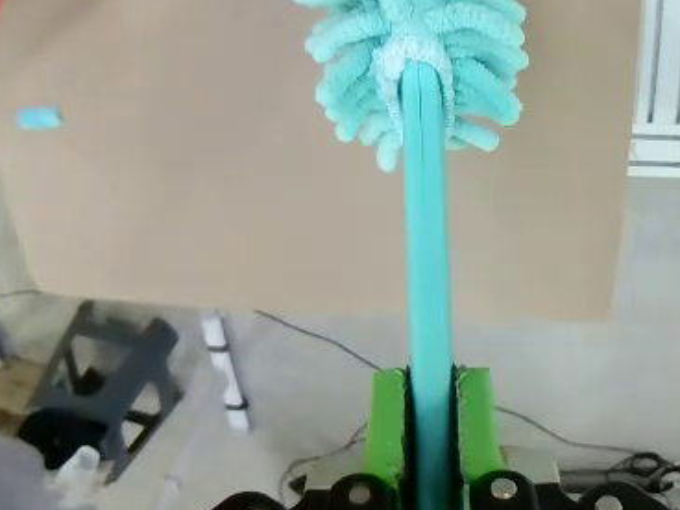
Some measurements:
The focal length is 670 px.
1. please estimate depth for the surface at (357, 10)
~16.7 centimetres.
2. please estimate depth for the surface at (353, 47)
~16.7 centimetres.
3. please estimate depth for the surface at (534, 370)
~170.9 centimetres.
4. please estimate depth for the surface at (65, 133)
~59.4 centimetres.
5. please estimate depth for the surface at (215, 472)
~226.0 centimetres.
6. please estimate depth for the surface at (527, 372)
~171.9 centimetres.
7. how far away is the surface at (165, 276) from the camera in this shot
~65.4 centimetres.
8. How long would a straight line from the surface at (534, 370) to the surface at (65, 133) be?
~141.9 centimetres.
